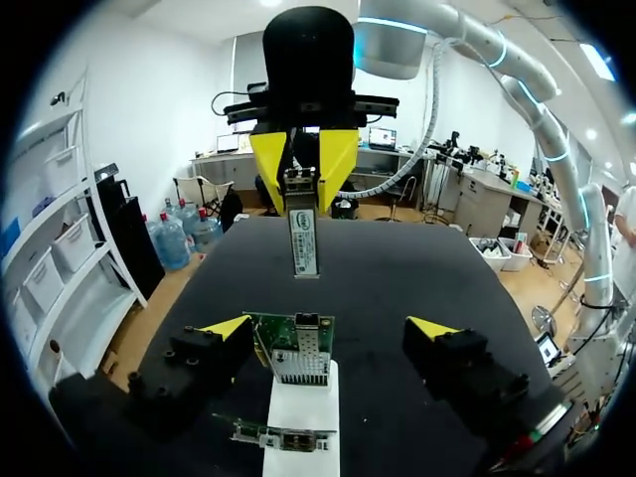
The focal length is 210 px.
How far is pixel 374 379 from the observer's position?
0.733 feet

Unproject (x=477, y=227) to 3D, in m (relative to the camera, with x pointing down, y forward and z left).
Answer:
(-0.146, 1.560, -1.375)

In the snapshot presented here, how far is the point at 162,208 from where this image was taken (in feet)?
5.595

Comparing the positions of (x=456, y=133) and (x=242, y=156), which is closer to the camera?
(x=456, y=133)

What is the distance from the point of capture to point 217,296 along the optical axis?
0.332 meters

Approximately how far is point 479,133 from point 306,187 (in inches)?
135.31

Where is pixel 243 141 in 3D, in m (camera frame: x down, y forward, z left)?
(-1.306, 2.313, 1.078)

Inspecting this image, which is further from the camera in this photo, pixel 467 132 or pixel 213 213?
pixel 467 132

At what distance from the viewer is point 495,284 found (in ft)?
1.181

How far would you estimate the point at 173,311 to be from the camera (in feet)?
0.939

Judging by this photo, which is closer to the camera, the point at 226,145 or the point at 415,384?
the point at 415,384

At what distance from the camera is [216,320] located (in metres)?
0.288

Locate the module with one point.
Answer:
(303, 238)

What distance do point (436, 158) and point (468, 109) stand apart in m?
1.205

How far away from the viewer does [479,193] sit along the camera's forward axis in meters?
1.456

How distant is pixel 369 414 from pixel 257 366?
0.514 ft

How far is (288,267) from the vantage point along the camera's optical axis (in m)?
0.410

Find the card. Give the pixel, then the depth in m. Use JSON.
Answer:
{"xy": [296, 349], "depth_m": 0.156}

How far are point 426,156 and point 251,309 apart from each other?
2.507 meters
